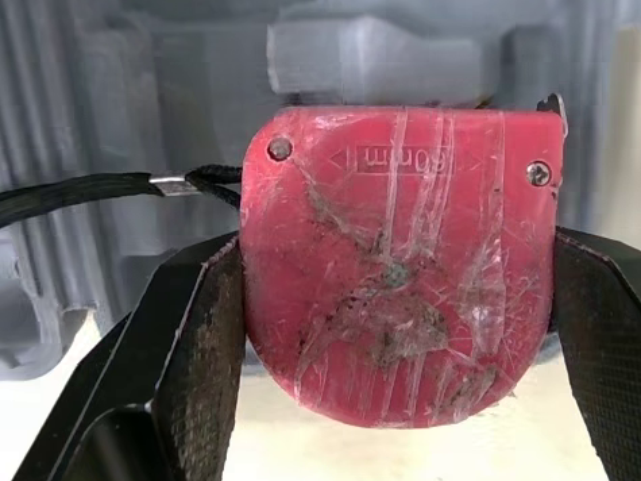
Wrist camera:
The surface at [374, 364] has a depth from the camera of 4 in.
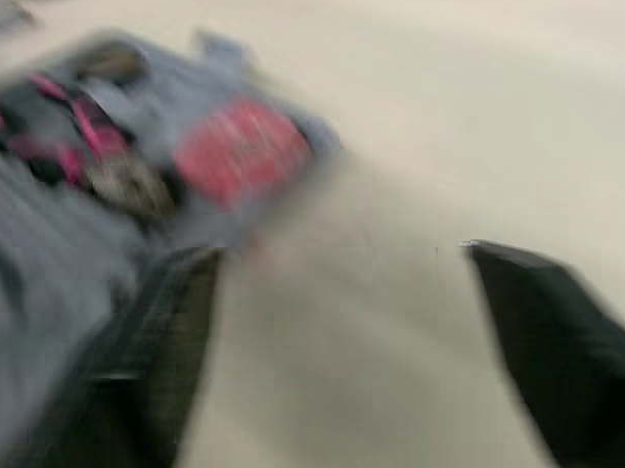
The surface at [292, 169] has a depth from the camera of 7 in.
